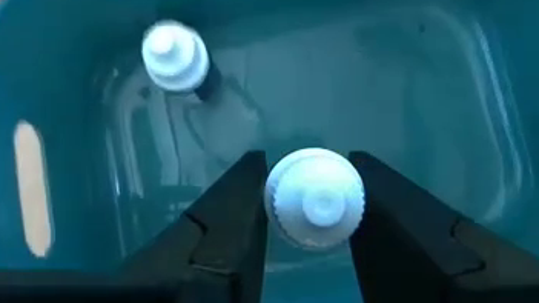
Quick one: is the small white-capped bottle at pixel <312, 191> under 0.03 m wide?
Yep.

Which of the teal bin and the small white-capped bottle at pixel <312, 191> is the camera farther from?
The teal bin.

